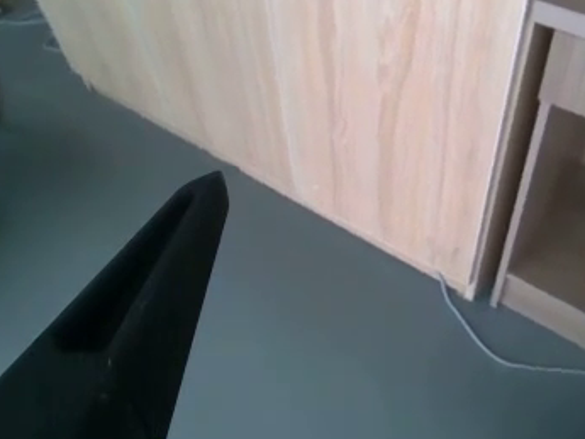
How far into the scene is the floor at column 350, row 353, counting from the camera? The floor at column 350, row 353 sits about 1.085 m away.
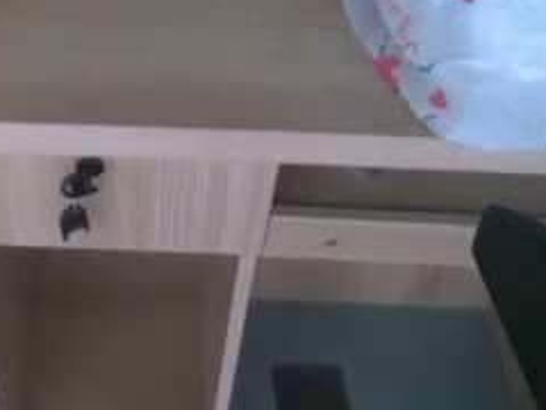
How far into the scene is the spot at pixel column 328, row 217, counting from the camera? The spot at pixel column 328, row 217 sits about 0.632 m away.
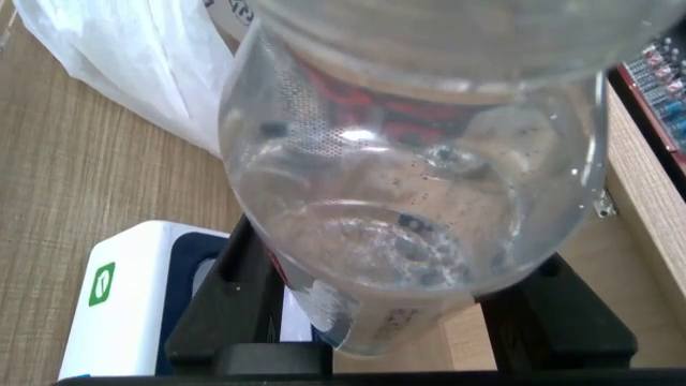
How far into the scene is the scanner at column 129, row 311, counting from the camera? The scanner at column 129, row 311 sits about 0.140 m away.
